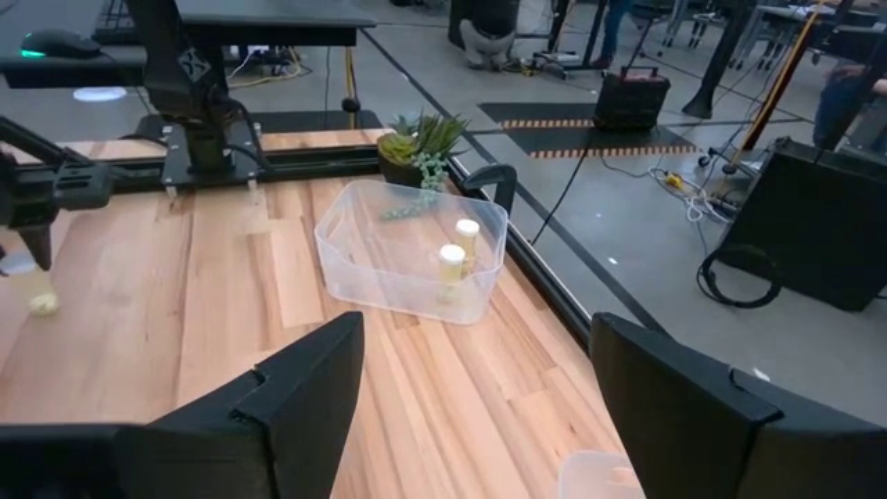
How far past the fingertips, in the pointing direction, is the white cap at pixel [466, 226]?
0.407 meters
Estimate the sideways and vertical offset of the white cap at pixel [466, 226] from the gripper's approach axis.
0.018 meters right, 0.102 meters down
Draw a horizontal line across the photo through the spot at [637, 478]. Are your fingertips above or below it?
above
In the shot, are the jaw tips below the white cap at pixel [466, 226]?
yes
